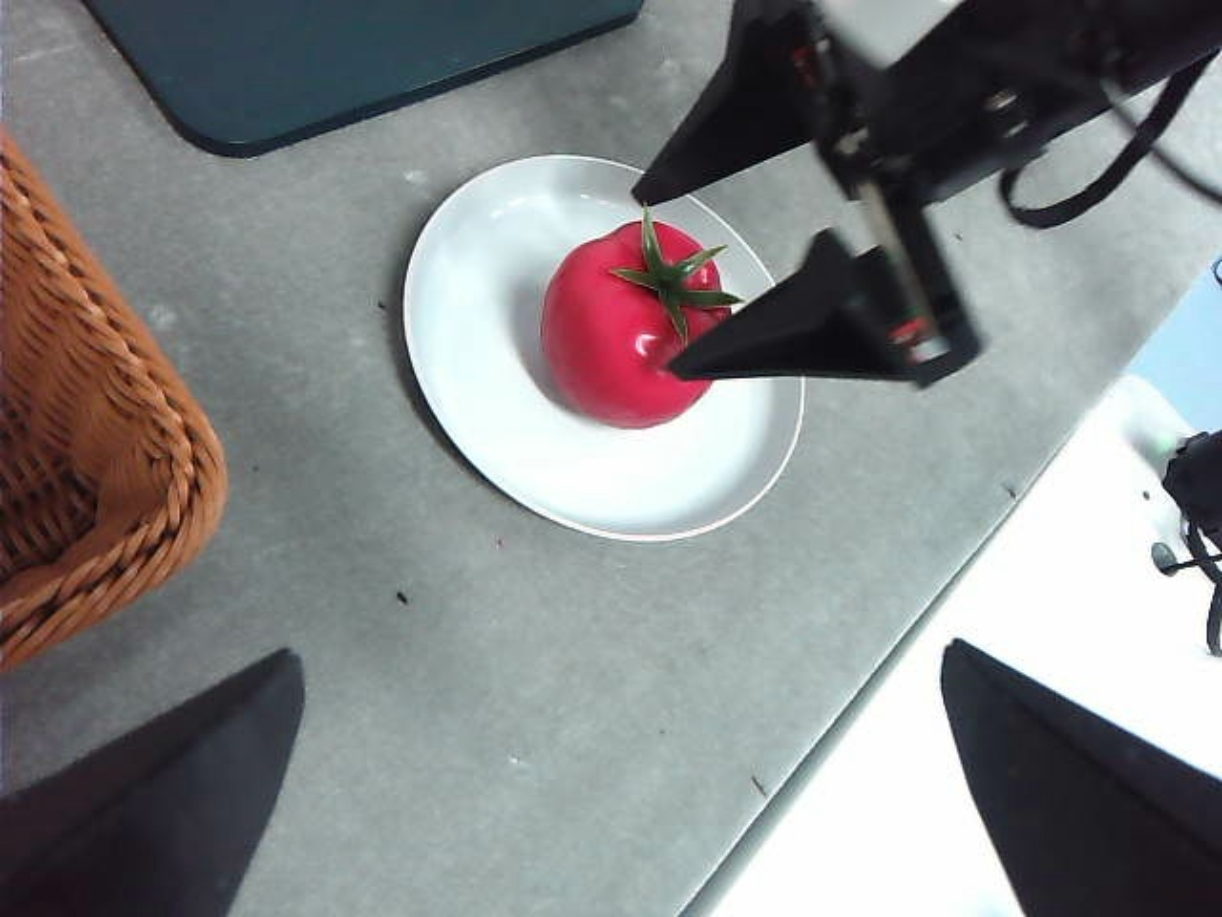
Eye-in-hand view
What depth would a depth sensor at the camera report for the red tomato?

33.1 centimetres.

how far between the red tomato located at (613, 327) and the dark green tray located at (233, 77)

19.7 centimetres.

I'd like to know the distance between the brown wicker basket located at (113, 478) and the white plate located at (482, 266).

17.3 centimetres.

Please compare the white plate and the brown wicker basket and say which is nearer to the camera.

The brown wicker basket.

